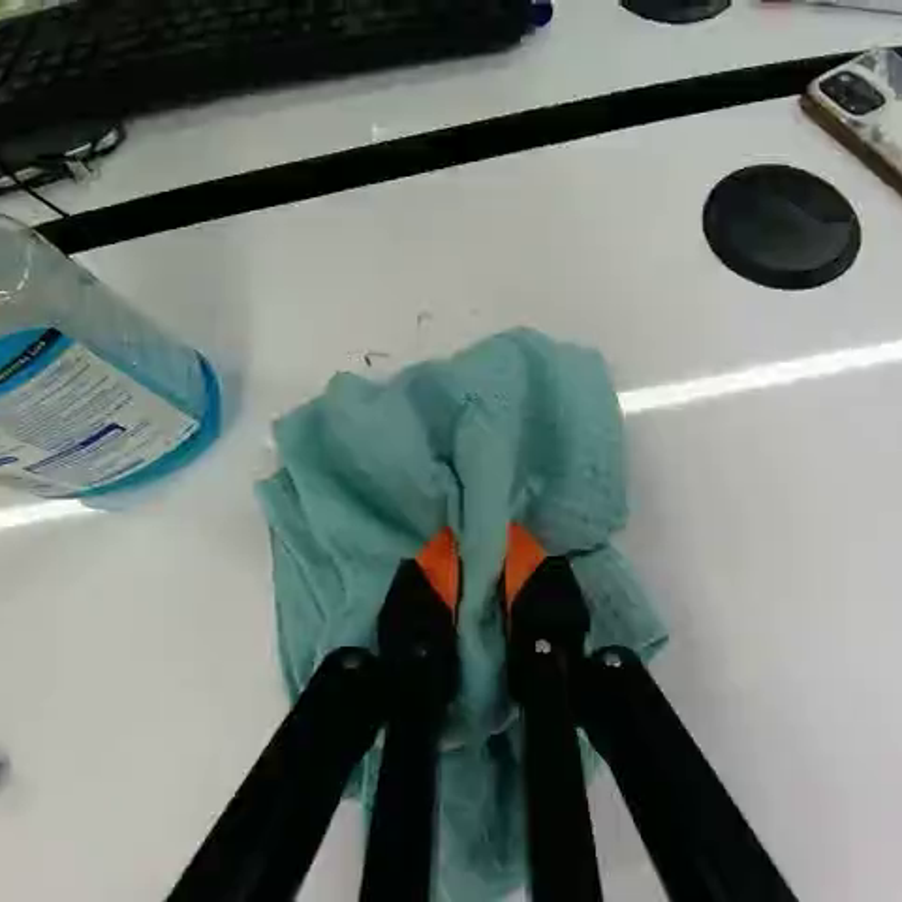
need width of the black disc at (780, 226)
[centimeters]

~9.1 centimeters

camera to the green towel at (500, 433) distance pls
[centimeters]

~15.1 centimeters

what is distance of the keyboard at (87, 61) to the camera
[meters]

~0.287 meters

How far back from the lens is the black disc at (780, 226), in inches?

~10.3 inches

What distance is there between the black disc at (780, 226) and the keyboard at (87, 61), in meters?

~0.460 meters

